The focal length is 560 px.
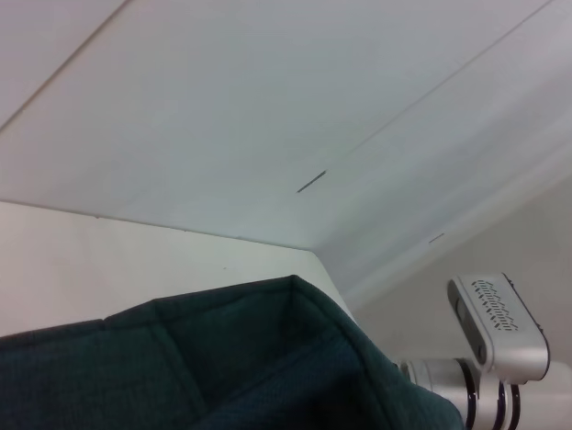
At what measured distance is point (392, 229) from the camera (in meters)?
1.01

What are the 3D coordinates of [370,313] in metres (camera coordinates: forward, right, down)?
(1.479, 0.223, 0.261)

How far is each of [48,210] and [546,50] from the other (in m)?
0.55

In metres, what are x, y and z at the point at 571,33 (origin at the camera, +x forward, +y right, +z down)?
(0.628, 0.316, -0.201)

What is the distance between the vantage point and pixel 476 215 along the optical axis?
1224mm

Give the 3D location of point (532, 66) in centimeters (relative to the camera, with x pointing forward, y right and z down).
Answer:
(65.7, 28.6, -17.2)

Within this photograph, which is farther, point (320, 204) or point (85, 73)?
point (320, 204)

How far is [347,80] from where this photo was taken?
0.49m

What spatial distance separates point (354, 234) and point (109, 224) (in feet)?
1.66

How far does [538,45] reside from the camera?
612 millimetres

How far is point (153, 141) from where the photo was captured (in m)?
0.44

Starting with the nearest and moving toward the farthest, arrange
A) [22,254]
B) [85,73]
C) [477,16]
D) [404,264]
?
[85,73]
[22,254]
[477,16]
[404,264]

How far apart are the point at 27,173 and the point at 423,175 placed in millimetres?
570

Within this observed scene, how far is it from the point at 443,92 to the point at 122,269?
0.38 meters

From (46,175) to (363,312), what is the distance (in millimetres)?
1173

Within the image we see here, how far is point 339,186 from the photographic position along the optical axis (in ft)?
2.32

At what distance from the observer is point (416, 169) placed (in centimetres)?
78.7

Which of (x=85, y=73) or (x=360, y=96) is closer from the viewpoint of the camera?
(x=85, y=73)

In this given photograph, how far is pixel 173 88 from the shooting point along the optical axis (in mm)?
393

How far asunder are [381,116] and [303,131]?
99 mm

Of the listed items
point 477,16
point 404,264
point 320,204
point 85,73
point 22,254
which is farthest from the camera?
point 404,264

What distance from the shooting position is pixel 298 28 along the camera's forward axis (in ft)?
1.30

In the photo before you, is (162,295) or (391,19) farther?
(162,295)
